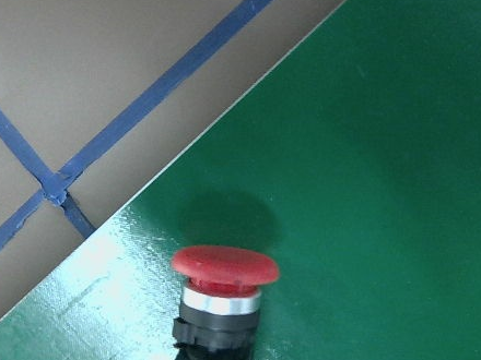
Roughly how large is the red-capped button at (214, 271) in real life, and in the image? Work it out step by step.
Physical span ≈ 3.8 cm
Edge pixels: (177, 271), (278, 271)
Span in the image = 278 − 177 = 101 px
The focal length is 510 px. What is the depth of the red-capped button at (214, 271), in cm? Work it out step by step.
Depth = focal length × physical span / span in the image = 510 × 3.8 / 101 = 19.2 cm
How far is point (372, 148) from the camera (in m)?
0.19
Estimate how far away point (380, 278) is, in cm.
19.3
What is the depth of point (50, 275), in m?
0.20
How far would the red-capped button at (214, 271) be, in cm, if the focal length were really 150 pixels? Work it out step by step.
Depth = focal length × physical span / span in the image = 150 × 3.8 / 101 = 5.6 cm
